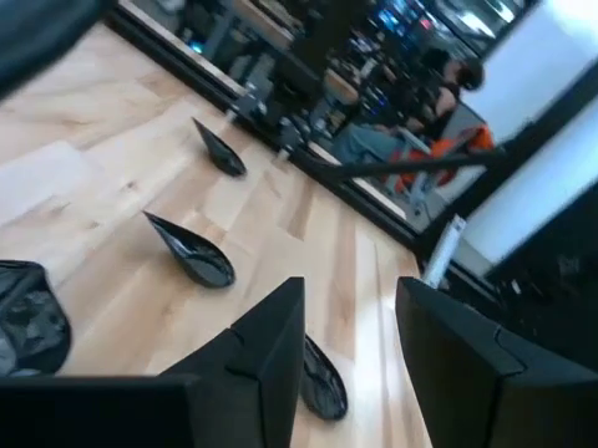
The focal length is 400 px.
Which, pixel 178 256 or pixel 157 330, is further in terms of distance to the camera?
pixel 178 256

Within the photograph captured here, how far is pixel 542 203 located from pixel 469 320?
3.764 m

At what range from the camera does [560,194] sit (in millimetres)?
3165

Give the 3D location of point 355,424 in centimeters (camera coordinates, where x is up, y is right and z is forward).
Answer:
(-17.7, 5.0, 34.9)

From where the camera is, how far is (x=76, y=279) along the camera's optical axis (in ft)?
0.956

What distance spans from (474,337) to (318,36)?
0.627 m

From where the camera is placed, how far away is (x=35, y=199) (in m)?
0.320

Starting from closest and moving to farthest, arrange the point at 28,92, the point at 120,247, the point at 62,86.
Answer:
the point at 120,247
the point at 28,92
the point at 62,86

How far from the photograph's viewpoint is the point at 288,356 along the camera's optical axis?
0.078 meters

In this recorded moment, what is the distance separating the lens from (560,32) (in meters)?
3.166

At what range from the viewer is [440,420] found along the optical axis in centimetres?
7.8

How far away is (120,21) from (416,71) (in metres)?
2.317

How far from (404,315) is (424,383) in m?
0.017

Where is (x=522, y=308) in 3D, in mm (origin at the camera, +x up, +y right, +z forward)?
(-171, 455, 795)

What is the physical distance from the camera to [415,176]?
2.243 feet

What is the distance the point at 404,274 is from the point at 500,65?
3.417m

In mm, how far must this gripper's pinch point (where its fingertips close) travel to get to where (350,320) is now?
368

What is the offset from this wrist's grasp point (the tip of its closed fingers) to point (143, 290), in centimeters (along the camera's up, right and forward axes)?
(-3.2, -13.6, 21.0)

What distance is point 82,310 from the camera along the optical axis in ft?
0.907

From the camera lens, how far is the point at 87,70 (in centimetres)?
51.3

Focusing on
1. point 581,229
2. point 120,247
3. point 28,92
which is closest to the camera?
point 120,247

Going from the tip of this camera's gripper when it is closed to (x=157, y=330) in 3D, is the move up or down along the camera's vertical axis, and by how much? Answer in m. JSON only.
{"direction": "down", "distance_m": 0.058}

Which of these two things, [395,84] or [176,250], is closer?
[176,250]

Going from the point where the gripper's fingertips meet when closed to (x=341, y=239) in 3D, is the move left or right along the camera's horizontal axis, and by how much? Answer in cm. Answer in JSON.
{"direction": "right", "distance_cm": 5.0}

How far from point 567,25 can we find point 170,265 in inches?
155.56

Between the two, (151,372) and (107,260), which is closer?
(151,372)

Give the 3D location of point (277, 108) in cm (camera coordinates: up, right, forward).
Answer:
(19.4, -3.6, 68.6)
